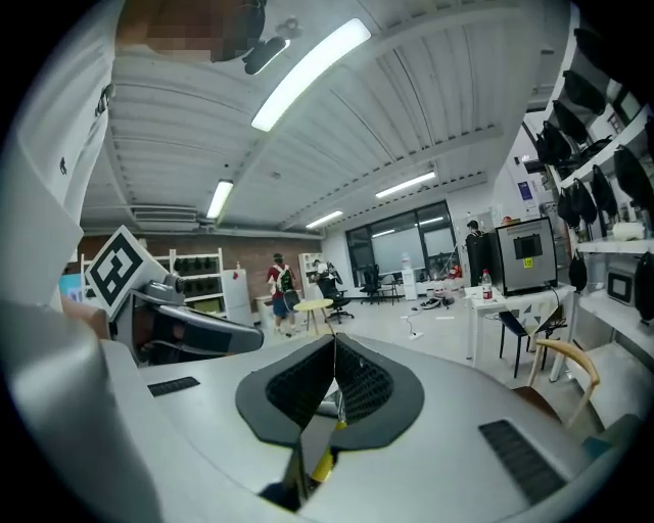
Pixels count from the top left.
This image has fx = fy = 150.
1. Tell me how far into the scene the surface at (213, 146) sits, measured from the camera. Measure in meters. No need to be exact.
About 1.40m.
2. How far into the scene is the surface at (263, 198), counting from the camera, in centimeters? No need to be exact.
Estimated at 298cm.
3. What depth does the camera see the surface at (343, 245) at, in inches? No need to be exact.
Roughly 208in from the viewpoint.
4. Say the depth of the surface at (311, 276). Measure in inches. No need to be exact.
Roughly 202in.
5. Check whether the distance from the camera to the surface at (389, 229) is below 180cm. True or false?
False.
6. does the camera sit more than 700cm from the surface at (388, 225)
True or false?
False.
